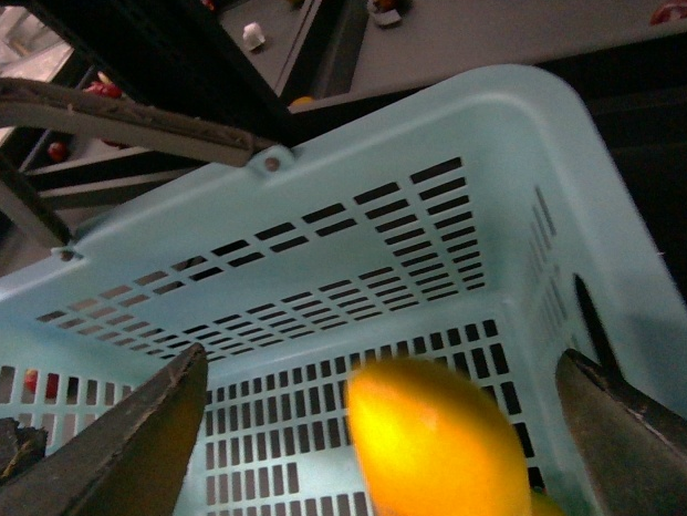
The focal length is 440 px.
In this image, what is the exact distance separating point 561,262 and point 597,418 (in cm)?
10.2

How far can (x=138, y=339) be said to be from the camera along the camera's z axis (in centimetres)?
33.0

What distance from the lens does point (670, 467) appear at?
0.225ft

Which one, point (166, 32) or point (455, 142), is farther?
point (166, 32)

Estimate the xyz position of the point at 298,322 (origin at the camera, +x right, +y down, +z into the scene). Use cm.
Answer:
(-3.5, 5.0, 34.0)

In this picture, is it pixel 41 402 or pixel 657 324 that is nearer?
pixel 657 324

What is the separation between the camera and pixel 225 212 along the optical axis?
0.220 meters

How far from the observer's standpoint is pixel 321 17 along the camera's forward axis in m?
1.028

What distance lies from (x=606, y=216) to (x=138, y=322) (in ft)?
0.947

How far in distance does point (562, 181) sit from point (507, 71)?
0.183 feet

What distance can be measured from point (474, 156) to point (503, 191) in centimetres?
2.8

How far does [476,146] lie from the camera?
195 millimetres

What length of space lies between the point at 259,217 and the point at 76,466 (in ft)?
0.556

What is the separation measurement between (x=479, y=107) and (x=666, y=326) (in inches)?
4.13

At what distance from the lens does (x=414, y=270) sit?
287mm

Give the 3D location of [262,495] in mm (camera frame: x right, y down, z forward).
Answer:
(-63, 186, 341)

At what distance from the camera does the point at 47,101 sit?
0.162 meters

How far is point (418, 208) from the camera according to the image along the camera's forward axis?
23.0 centimetres

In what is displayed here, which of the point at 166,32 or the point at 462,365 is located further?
the point at 166,32

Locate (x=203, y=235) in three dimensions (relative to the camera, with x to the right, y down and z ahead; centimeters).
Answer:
(-7.4, -1.2, 23.3)

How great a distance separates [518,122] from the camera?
175mm

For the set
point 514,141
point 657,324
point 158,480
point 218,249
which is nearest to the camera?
point 158,480

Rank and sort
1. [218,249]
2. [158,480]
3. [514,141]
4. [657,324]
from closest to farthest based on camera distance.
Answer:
[158,480] < [657,324] < [514,141] < [218,249]
